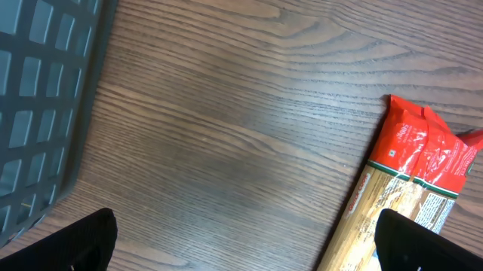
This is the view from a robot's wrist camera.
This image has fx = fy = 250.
<question>Measure how far the long pasta pack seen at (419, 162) is from the gripper's fingertips. I need it in cm. No need to be exact. Format: JSON</question>
<answer>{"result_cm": 20}</answer>
